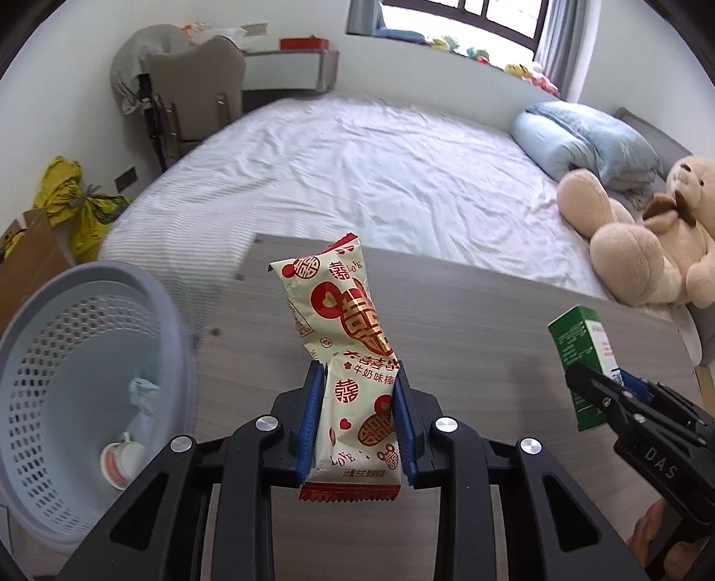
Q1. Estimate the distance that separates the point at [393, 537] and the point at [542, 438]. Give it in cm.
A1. 13.3

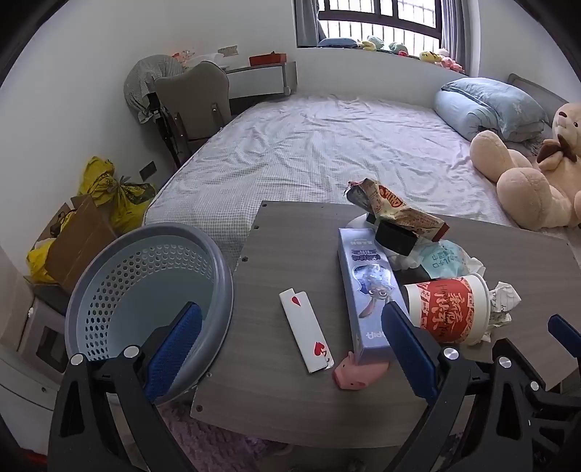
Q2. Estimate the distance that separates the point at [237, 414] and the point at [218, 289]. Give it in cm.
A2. 12.7

